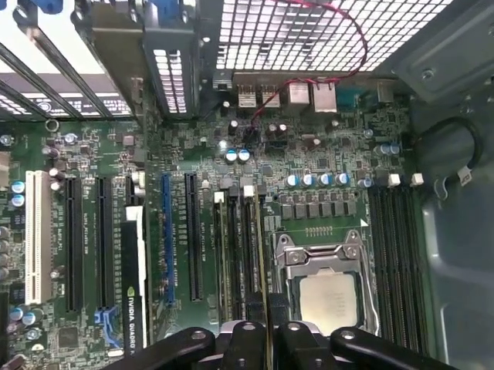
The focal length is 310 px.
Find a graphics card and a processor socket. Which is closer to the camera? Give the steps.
Graphics card: at (133, 285), depth ≈ 14.9 cm
Processor socket: at (329, 297), depth ≈ 22.5 cm
Compare the depths: 14.9 < 22.5
Closer: graphics card
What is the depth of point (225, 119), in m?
0.235
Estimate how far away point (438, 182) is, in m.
0.236
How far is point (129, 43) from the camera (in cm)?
12.9
